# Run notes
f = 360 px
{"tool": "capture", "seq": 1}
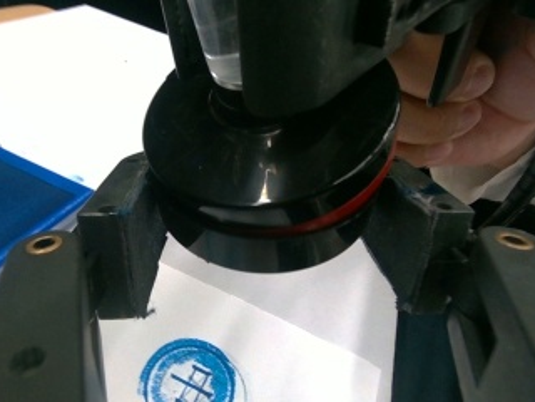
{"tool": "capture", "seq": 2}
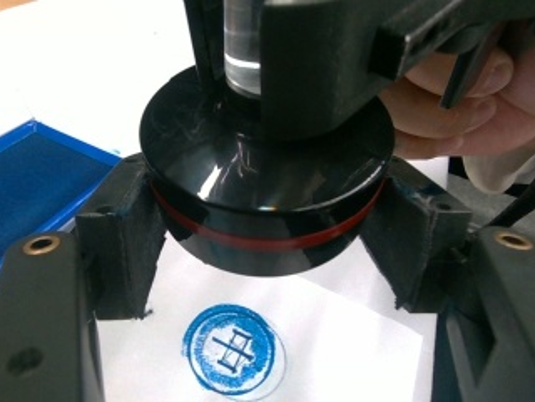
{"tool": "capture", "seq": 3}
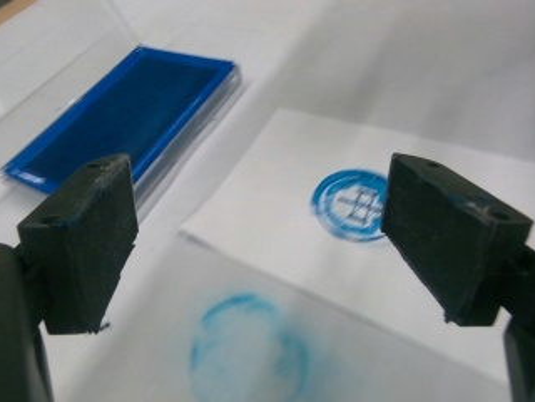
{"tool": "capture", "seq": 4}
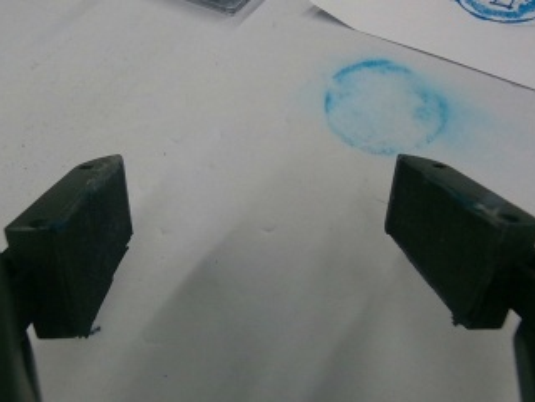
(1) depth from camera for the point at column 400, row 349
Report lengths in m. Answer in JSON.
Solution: {"estimate_m": 0.102}
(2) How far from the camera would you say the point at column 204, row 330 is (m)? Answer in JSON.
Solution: {"estimate_m": 0.107}
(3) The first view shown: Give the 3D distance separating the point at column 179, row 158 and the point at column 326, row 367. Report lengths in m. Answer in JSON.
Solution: {"estimate_m": 0.151}
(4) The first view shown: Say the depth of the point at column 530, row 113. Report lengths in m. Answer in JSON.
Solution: {"estimate_m": 0.122}
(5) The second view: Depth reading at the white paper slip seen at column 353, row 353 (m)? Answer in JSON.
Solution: {"estimate_m": 0.176}
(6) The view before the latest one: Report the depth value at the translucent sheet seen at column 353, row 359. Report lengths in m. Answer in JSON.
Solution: {"estimate_m": 0.138}
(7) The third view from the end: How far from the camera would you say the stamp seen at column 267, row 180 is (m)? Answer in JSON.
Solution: {"estimate_m": 0.067}
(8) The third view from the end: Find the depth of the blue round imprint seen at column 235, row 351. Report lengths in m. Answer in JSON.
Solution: {"estimate_m": 0.166}
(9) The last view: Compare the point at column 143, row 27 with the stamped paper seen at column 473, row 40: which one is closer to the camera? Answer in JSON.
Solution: {"estimate": "stamped paper seen at column 473, row 40"}
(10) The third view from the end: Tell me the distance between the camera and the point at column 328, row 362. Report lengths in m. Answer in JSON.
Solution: {"estimate_m": 0.170}
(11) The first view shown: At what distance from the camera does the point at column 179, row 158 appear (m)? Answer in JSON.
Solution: {"estimate_m": 0.074}
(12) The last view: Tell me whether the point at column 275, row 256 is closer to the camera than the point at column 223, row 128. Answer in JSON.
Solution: {"estimate": true}
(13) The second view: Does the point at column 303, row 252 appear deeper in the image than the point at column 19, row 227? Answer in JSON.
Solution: {"estimate": false}
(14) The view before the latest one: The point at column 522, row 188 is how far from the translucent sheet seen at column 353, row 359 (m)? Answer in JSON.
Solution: {"estimate_m": 0.113}
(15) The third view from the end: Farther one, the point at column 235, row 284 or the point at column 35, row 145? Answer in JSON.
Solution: {"estimate": "point at column 35, row 145"}
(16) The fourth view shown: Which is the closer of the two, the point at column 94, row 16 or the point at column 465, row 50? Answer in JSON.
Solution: {"estimate": "point at column 465, row 50"}
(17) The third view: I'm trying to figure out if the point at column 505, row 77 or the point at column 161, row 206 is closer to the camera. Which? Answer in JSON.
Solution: {"estimate": "point at column 161, row 206"}
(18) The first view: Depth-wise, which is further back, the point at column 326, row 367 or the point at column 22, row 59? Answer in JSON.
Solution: {"estimate": "point at column 22, row 59"}
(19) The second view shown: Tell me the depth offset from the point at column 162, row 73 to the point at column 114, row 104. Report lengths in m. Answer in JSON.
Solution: {"estimate_m": -0.053}
